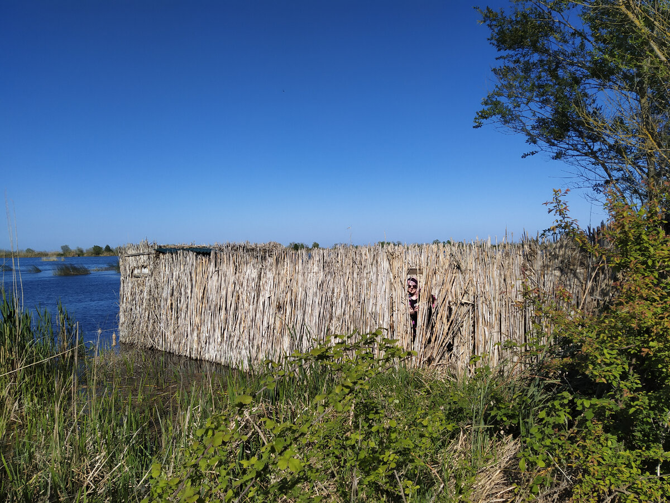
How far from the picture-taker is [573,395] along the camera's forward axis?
2574 mm

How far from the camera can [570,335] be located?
242cm

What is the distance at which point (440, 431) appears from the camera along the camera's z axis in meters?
2.58

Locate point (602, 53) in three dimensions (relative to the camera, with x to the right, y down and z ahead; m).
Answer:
(4.32, -3.19, 6.41)

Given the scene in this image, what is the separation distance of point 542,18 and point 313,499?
8.53 m

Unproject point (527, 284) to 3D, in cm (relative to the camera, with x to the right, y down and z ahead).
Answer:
(164, 28, 338)

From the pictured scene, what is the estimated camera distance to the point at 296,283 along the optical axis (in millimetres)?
5078

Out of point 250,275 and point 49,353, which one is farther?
point 250,275

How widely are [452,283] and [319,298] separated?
1646 mm

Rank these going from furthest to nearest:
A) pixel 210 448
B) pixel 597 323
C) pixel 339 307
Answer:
pixel 339 307, pixel 597 323, pixel 210 448

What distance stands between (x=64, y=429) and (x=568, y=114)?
328 inches

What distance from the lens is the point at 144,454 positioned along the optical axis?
2852 millimetres

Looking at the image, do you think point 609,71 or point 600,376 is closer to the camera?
point 600,376

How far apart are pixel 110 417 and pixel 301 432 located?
2.35m

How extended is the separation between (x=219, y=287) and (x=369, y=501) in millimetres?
4320

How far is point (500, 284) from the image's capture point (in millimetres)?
3602

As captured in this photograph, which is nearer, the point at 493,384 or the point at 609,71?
the point at 493,384

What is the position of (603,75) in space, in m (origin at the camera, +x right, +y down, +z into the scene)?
(4.46, -2.92, 6.58)

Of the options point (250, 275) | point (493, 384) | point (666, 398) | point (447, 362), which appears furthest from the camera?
point (250, 275)

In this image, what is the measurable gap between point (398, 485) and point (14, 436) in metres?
2.89

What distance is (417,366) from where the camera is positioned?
13.0 ft

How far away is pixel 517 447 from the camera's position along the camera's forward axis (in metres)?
2.62

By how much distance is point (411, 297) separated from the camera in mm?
4180
